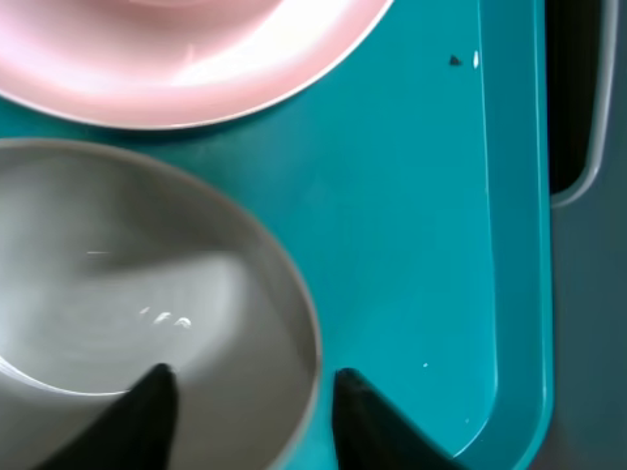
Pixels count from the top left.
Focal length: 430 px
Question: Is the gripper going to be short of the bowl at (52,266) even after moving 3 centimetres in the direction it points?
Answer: Yes

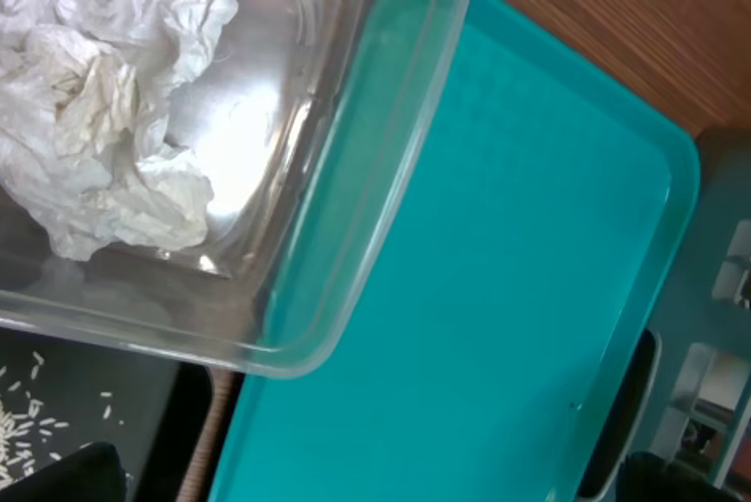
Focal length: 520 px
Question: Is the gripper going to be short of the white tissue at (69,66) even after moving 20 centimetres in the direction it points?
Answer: No

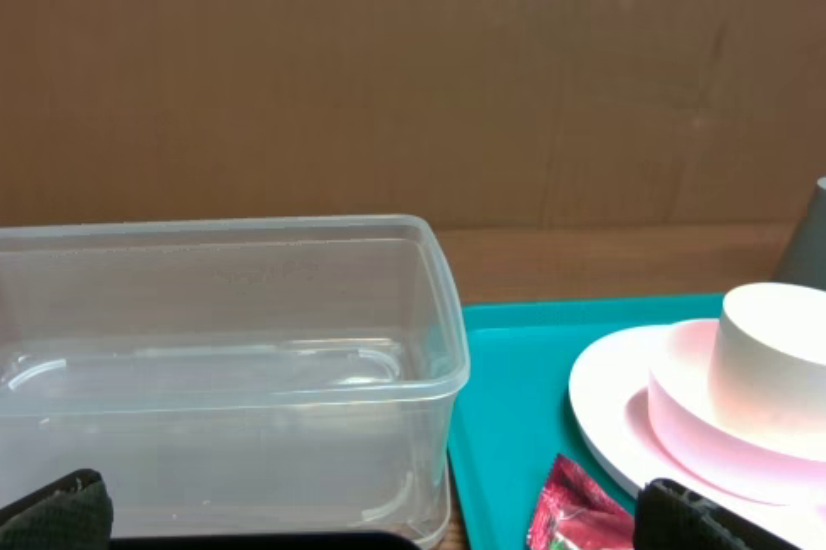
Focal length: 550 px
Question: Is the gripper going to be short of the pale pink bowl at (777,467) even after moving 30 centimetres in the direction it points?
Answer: No

